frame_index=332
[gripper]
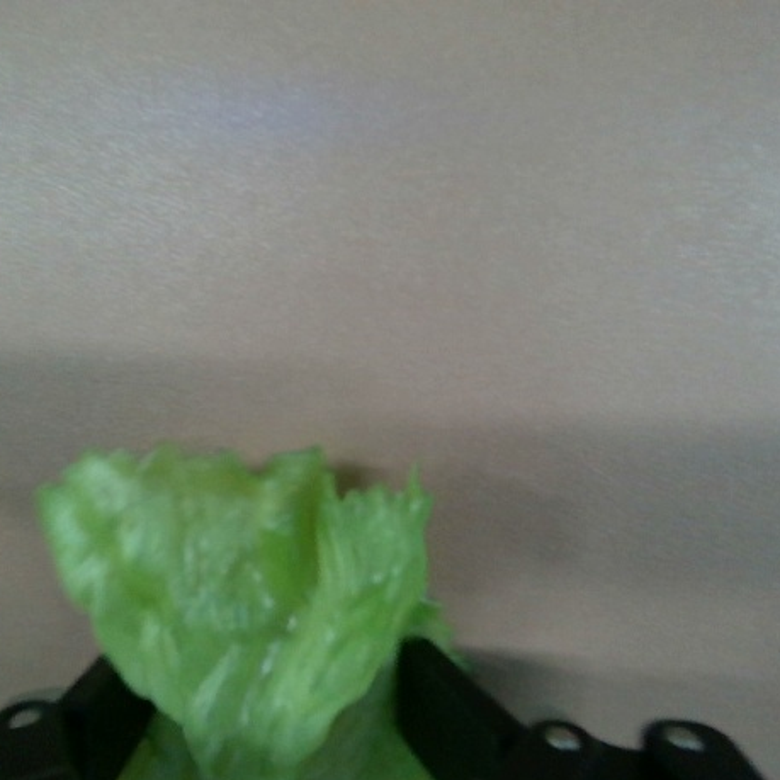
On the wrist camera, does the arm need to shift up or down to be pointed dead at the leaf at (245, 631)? Up.
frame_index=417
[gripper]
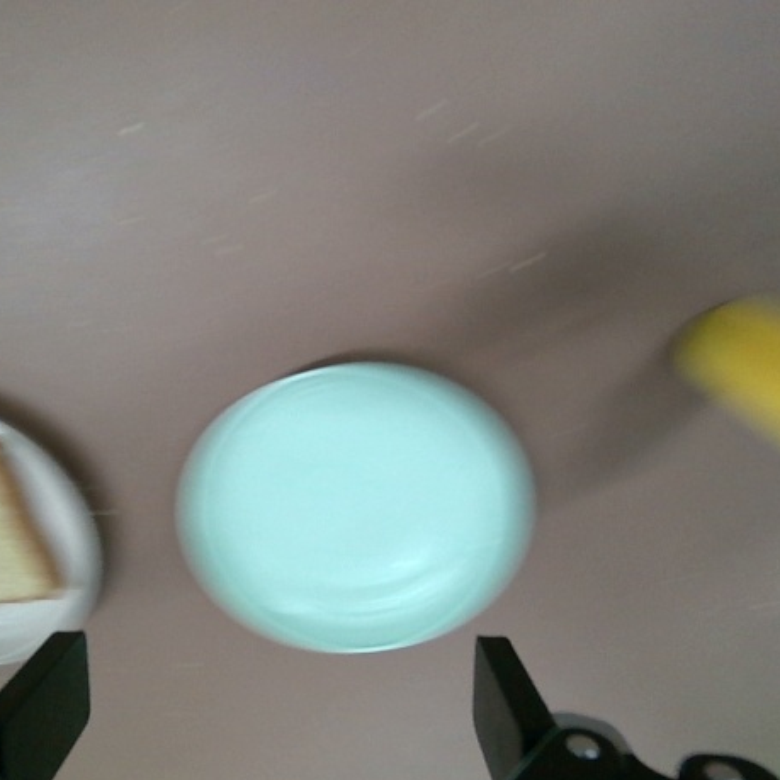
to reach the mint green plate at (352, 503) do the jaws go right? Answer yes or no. Yes.
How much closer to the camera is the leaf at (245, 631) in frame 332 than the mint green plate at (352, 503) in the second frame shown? 310mm.
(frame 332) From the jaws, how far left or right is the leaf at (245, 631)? Left: 4mm.
